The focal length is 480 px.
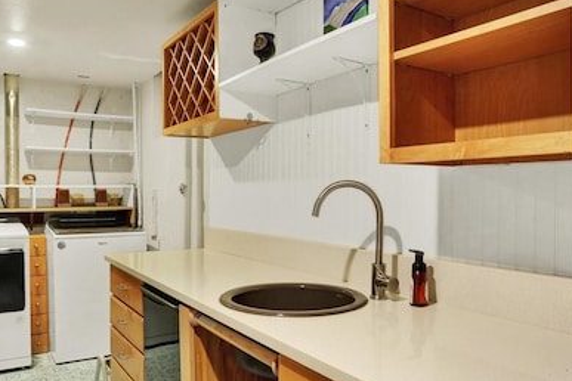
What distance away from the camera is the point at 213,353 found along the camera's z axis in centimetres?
159

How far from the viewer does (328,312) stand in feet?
4.38

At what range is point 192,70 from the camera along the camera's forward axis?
2.41m

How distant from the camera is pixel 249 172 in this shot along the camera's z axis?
101 inches

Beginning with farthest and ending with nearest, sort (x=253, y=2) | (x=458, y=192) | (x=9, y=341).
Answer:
(x=9, y=341) > (x=253, y=2) > (x=458, y=192)

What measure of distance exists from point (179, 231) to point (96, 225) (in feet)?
3.28

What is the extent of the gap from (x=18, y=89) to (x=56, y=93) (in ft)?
1.06

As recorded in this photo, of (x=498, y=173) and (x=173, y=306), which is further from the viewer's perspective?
(x=173, y=306)

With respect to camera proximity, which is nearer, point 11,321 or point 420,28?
point 420,28

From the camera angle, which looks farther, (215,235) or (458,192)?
(215,235)

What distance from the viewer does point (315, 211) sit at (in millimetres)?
1610

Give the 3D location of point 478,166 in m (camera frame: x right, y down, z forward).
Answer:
(0.56, -0.07, 1.42)

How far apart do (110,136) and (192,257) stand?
2.58 m

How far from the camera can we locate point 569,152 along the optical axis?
947mm

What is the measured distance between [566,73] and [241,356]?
120cm

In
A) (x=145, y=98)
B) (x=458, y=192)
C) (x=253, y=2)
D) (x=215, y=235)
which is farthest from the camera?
(x=145, y=98)

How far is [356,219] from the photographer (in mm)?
1853

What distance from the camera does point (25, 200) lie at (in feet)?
13.9

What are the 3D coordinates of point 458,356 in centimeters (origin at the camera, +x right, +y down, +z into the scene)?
(36, 35, 100)

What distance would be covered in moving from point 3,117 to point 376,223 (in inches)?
150

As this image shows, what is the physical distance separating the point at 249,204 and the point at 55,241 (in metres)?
1.79

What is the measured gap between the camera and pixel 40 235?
375 centimetres

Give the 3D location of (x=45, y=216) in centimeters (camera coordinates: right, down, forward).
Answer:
(-214, 23, 426)
